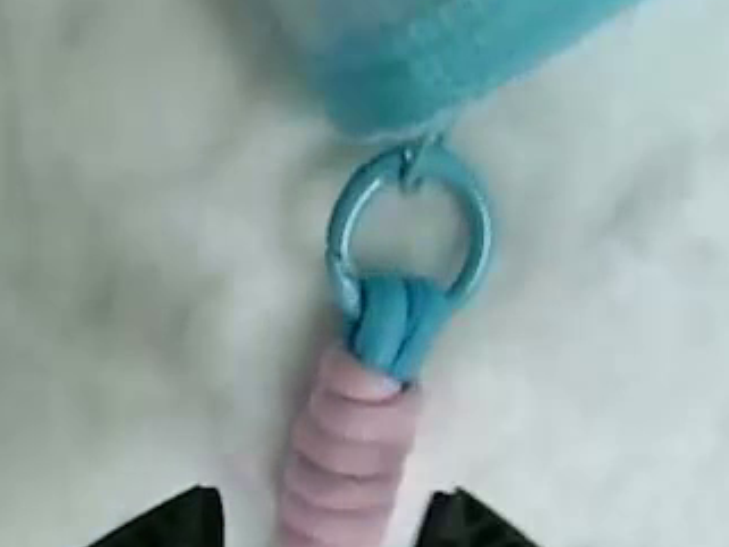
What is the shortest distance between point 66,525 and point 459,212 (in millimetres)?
82

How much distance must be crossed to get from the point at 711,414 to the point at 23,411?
0.112 m

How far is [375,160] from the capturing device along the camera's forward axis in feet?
0.508

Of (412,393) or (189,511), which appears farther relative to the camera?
(412,393)

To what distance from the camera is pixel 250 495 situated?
17.0 cm

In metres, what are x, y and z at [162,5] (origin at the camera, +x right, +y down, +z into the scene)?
(-0.029, -0.038, 0.148)

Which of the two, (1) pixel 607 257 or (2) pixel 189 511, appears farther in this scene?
(1) pixel 607 257

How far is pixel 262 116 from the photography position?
15.3cm

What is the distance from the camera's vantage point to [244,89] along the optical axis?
152 millimetres

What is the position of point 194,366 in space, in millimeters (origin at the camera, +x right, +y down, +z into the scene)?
(-27, 15, 162)

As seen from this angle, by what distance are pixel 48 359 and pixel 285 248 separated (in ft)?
0.136

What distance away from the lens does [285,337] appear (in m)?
0.163

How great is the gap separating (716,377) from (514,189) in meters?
0.047

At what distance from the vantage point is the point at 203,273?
0.519ft

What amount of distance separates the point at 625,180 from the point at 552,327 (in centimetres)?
2.5

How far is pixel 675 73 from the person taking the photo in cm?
15.9

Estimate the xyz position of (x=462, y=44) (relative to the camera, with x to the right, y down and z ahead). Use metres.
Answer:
(0.013, -0.030, 0.140)

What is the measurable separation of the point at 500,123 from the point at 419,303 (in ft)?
0.096

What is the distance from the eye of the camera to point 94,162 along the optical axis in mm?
152

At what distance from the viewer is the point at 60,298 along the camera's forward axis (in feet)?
0.514
